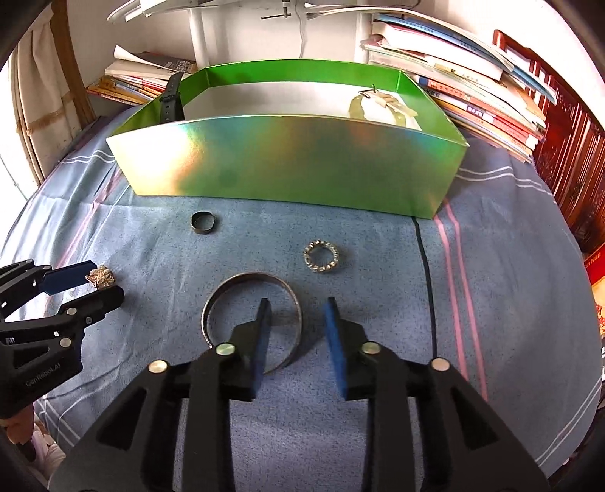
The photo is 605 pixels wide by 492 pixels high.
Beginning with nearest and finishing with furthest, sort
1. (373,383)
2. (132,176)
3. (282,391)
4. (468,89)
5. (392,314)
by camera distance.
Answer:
(373,383), (282,391), (392,314), (132,176), (468,89)

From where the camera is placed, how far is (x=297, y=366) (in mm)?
111

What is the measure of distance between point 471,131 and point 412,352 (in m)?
0.34

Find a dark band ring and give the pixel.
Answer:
(203,221)

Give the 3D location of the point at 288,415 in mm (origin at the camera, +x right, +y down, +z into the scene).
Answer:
(-6, 85, 95)

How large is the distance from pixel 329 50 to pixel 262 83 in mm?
273

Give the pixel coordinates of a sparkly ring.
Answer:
(320, 258)

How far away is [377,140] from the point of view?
11.9cm

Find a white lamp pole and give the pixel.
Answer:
[199, 34]

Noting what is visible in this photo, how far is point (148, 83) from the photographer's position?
323mm

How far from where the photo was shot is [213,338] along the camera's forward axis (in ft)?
0.39

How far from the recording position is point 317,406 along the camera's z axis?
0.320 ft

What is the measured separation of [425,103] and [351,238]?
0.496 ft

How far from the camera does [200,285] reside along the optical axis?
139 mm

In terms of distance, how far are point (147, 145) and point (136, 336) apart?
0.14 metres

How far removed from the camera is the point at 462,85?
198 millimetres

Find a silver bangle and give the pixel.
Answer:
(226, 298)

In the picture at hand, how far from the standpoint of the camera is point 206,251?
0.15 meters

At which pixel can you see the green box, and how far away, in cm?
(287, 166), 14.6 cm

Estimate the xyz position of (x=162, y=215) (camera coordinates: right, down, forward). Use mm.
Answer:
(-118, -26, 174)

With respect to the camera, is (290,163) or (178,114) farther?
(178,114)

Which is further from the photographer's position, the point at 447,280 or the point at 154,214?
the point at 154,214
